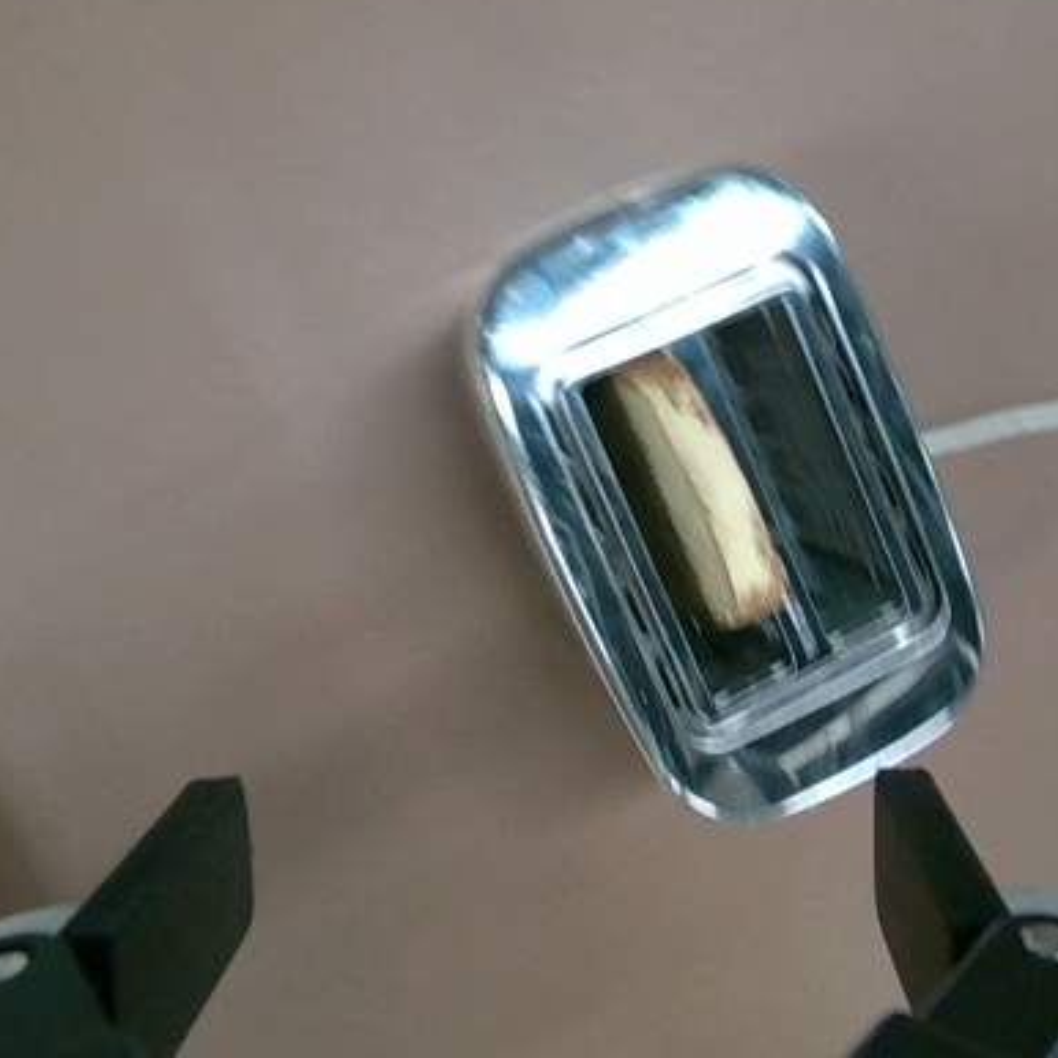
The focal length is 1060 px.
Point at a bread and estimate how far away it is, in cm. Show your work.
Pixel: (686, 483)
Opposite edges: (631, 362), (747, 625)
Span in the image = √((747 - 631)² + (625 - 362)²) = 287 px
True span ≈ 10.8 cm
Depth = focal length × true span / span in the image = 1060 × 10.8 / 287 = 39.9 cm
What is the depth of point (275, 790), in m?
0.55
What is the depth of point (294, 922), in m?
0.55
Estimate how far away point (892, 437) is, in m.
0.42
